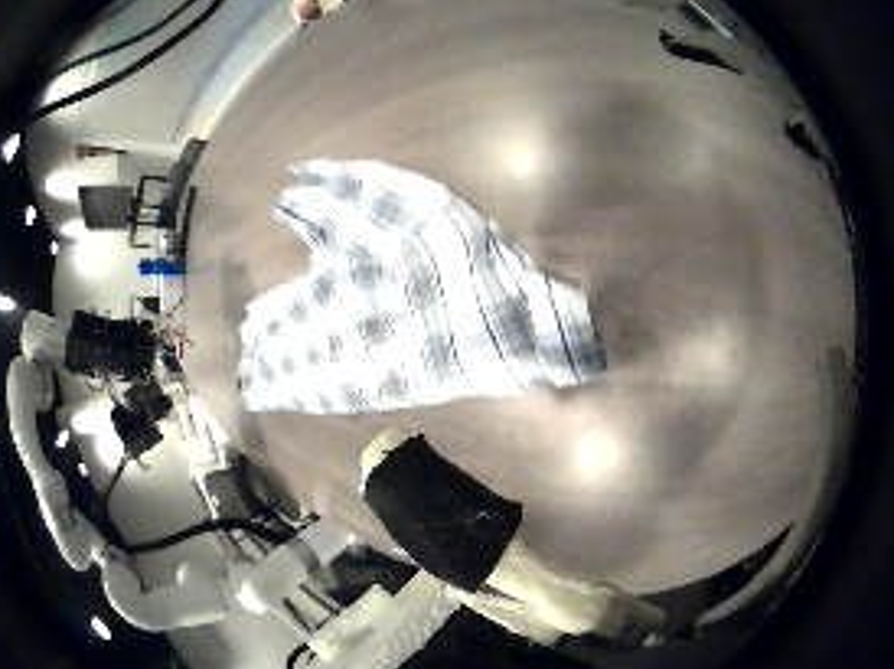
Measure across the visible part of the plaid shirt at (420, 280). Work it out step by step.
Actual size ~ 20.5 cm
Endpoints: (420, 177), (420, 403)
Apparent size = 403 - 177 = 226 px
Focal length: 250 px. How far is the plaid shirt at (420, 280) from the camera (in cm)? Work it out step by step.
Depth = focal length * actual size / apparent size = 250 * 20.5 / 226 = 22.7 cm
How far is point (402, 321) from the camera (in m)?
0.227
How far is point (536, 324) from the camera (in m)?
0.148
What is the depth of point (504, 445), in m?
0.214
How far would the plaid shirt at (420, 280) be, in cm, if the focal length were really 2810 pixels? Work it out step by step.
Depth = focal length * actual size / apparent size = 2810 * 20.5 / 226 = 254.9 cm
